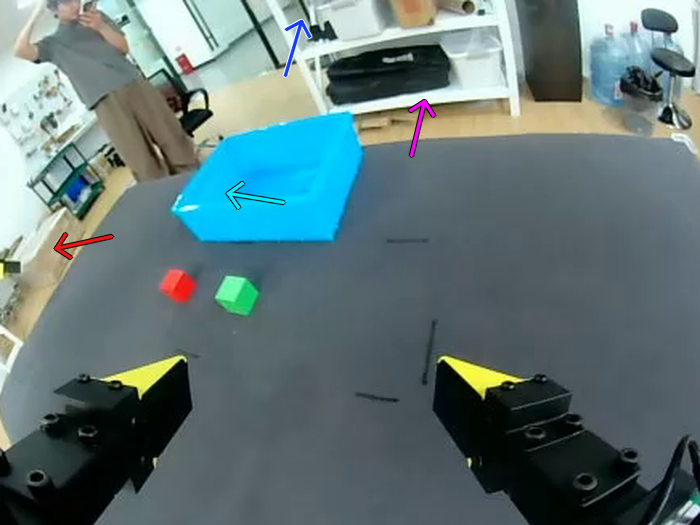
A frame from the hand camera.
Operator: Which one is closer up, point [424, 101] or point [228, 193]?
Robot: point [228, 193]
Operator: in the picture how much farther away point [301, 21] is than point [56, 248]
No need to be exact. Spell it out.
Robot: forty-eight centimetres
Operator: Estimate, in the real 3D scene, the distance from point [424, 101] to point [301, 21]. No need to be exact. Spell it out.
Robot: two hundred centimetres
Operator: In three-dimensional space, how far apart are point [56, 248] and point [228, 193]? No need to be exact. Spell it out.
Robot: two hundred ninety-six centimetres
